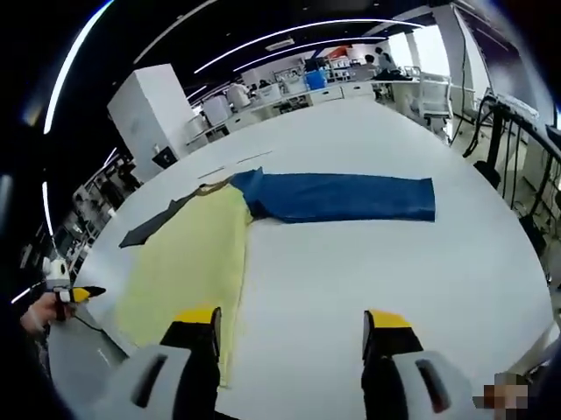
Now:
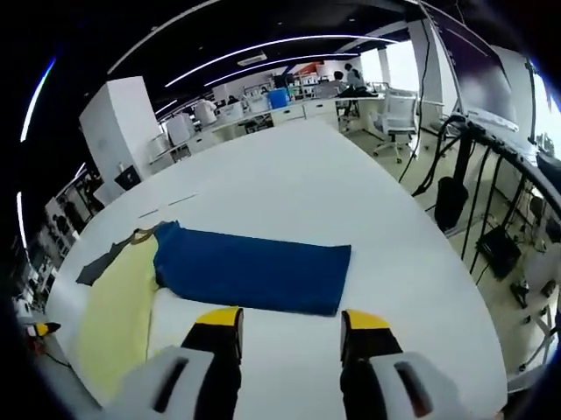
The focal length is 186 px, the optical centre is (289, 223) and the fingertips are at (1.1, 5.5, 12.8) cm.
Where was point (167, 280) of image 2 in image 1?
[270, 208]
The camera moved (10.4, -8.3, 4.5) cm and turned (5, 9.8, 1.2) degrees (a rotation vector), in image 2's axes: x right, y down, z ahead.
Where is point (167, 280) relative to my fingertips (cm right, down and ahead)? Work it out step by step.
Match in image 1: (270, 208)
Lens distortion: too large to triangulate
Depth ≈ 23.8 cm
Right of the camera ≈ -19.2 cm
Down from the camera ≈ 9.0 cm
From the fingertips = (right, down, depth) − fingertips = (-19.2, 9.0, 23.8) − (1.1, 5.5, 12.8) = (-20.3, 3.5, 11.0) cm
Between the fingers? no
